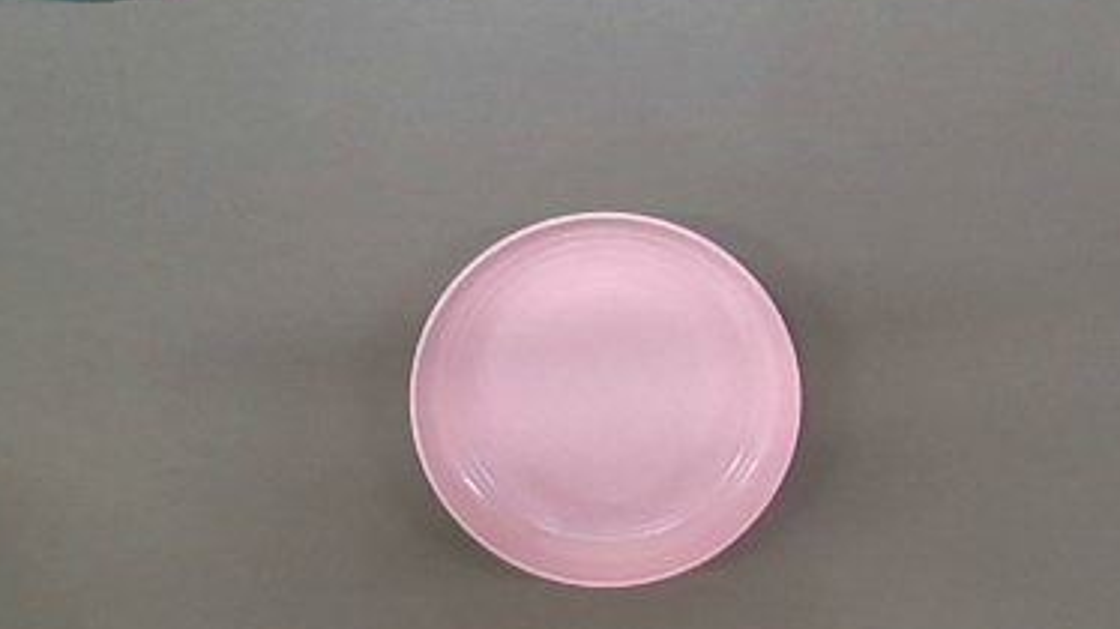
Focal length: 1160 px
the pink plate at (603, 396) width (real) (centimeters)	19.6
